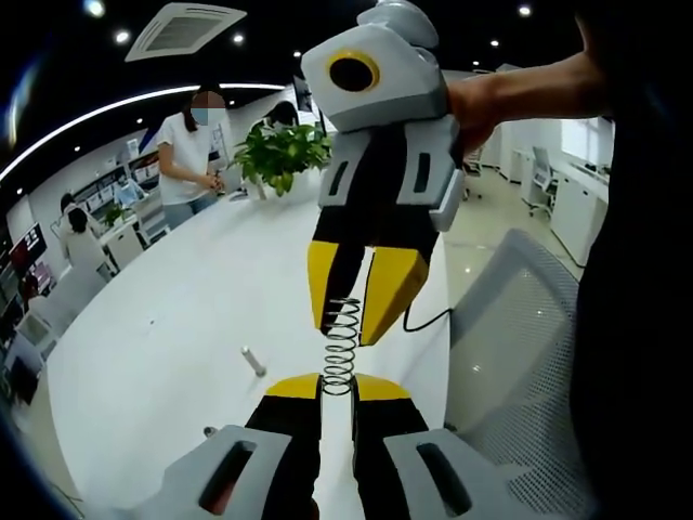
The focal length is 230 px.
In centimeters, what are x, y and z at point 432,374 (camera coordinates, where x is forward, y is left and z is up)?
(25.0, -11.4, -13.0)

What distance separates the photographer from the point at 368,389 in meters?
0.087

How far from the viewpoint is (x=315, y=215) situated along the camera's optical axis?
71.7cm

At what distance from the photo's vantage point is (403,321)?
12.88 inches

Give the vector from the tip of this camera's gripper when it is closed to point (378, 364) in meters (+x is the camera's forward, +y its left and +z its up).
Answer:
(0.161, -0.044, -0.063)

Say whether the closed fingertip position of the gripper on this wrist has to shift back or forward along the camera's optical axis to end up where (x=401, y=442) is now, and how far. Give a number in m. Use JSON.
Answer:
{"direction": "back", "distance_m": 0.064}

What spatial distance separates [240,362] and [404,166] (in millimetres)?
327

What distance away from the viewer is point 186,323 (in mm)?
378

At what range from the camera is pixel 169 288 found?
49.3cm

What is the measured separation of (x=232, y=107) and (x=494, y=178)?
7180mm

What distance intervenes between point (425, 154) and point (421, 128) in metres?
0.020

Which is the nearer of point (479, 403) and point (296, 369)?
point (479, 403)

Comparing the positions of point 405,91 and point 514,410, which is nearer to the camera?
point 405,91

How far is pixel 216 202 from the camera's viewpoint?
121.3 cm

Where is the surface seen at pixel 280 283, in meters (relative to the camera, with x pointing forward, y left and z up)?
(0.447, 0.121, -0.026)

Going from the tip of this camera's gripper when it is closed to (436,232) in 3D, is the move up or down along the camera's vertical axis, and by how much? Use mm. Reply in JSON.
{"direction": "up", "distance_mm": 76}

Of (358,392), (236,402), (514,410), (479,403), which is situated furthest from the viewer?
(236,402)

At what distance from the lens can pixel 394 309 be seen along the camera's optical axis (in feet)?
0.323

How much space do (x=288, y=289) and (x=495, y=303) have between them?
1.149 feet

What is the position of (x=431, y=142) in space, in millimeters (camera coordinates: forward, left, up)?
(101, -48, 68)

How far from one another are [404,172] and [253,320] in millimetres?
346

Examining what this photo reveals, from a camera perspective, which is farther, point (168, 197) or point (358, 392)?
point (168, 197)

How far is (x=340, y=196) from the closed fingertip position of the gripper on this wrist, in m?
0.101

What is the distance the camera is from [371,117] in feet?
0.374

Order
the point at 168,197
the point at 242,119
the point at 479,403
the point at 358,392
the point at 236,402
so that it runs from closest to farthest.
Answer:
the point at 358,392 → the point at 479,403 → the point at 236,402 → the point at 168,197 → the point at 242,119

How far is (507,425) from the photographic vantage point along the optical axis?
0.458ft

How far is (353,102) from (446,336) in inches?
11.88
